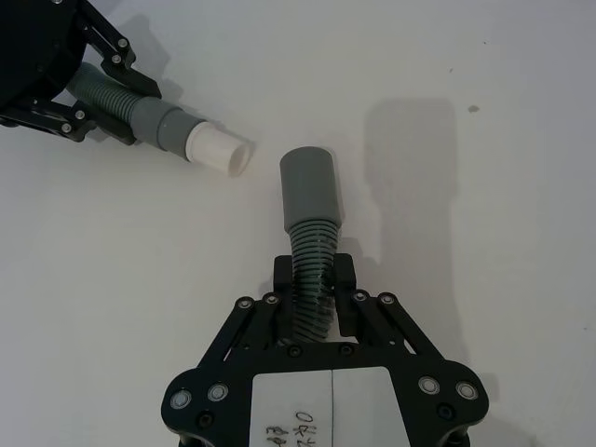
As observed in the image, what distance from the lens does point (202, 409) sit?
0.100 m

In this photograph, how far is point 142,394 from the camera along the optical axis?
183 millimetres

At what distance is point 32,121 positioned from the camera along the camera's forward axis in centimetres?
18.8

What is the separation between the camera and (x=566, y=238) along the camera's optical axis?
16.6cm

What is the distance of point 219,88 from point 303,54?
2.20 inches

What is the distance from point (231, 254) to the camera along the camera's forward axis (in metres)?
0.196

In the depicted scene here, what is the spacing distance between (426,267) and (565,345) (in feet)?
0.212

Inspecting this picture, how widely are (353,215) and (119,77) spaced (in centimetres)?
14.8

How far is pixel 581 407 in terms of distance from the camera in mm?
147

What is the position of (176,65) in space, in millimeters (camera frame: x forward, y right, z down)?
(240, -81, -104)

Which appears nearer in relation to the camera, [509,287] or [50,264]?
[509,287]

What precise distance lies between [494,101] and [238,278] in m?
0.164

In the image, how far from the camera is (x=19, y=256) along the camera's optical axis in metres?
0.223

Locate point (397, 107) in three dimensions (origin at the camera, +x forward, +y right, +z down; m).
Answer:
(0.201, 0.054, -0.064)

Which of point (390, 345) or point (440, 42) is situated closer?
point (390, 345)

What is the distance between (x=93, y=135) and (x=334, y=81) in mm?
159

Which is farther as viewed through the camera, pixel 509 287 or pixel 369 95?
pixel 369 95

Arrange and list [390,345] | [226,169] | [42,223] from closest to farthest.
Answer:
[390,345] < [226,169] < [42,223]

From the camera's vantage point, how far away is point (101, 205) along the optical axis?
8.72 inches

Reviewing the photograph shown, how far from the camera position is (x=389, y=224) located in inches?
7.24

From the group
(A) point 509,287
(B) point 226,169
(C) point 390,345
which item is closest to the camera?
(C) point 390,345

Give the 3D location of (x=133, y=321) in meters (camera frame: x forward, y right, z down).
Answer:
(0.196, -0.090, 0.053)

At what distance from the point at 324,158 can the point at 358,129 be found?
33 mm
